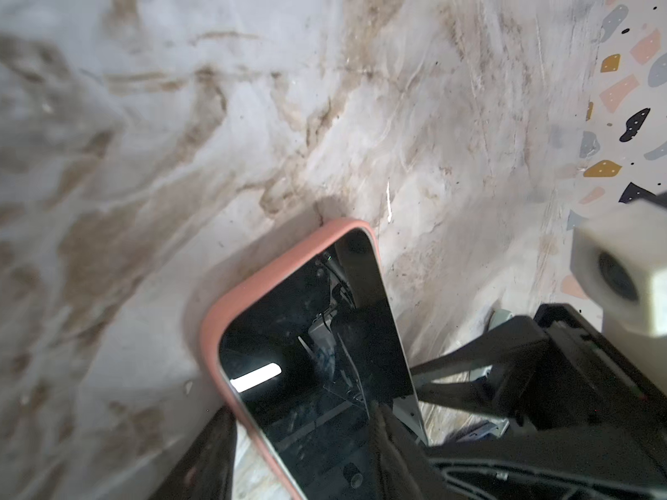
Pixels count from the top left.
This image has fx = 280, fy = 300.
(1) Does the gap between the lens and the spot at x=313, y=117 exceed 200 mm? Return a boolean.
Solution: false
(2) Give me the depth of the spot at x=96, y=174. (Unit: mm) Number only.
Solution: 59
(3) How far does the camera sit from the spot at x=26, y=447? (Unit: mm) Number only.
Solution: 55
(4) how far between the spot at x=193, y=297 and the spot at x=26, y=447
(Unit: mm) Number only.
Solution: 46
